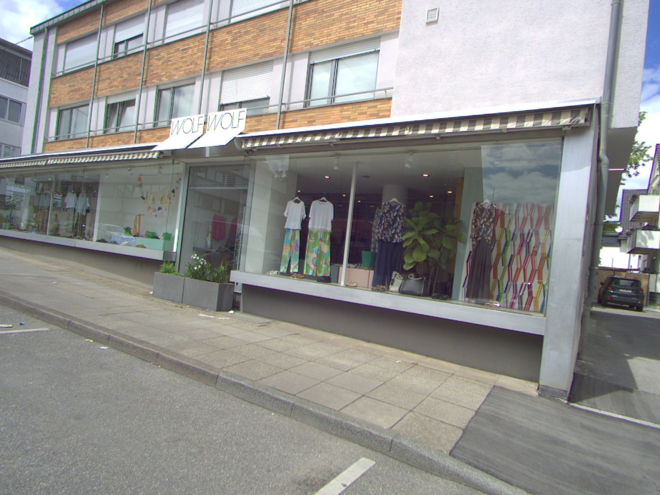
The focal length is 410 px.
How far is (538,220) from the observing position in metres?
6.05

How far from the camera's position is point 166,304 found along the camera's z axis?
26.5ft

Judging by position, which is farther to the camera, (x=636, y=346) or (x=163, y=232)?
(x=163, y=232)

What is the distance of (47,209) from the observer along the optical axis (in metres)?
14.5

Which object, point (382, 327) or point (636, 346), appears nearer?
point (382, 327)

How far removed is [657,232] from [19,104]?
47.0 meters

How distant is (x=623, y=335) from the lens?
10.5 meters

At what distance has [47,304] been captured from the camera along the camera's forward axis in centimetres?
688

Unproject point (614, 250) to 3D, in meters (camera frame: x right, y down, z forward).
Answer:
(28.04, 0.27, 39.31)

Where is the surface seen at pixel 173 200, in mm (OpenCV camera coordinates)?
(-4177, -1208, 11029)

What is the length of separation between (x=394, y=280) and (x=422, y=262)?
541mm

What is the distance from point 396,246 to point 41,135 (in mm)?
19114

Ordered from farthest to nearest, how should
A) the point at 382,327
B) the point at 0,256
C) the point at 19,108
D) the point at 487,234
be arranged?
the point at 19,108, the point at 0,256, the point at 382,327, the point at 487,234

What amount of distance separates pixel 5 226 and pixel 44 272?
725 cm

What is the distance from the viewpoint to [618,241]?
130 ft

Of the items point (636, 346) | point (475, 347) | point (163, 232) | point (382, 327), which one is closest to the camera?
point (475, 347)

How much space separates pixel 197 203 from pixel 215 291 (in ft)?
8.90

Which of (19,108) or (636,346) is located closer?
(636,346)

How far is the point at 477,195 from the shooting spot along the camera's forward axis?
666cm

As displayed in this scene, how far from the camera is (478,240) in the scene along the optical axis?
6.10 metres

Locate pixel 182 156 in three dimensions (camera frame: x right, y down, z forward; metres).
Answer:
(-3.16, -1.87, 8.91)

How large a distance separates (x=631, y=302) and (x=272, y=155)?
822 inches

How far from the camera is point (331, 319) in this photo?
22.4 ft
